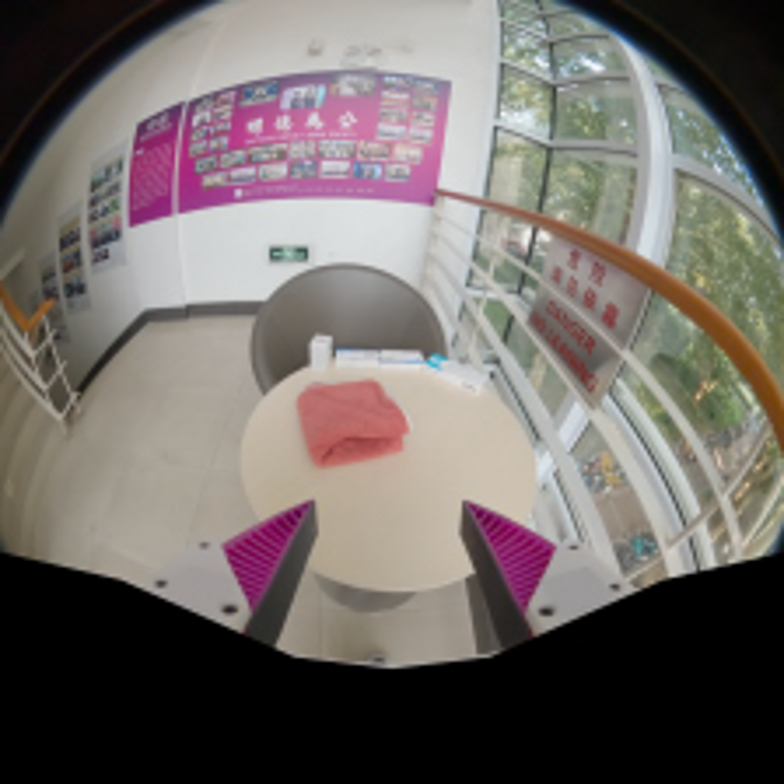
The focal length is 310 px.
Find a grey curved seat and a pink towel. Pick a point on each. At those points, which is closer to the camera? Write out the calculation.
Grey curved seat: at (362, 306), depth ≈ 132.7 cm
Pink towel: at (341, 421), depth ≈ 52.9 cm
Comparison: 52.9 < 132.7
Answer: pink towel
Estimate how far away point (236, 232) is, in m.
2.05
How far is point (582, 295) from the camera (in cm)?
61.1
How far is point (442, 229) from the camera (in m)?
2.16
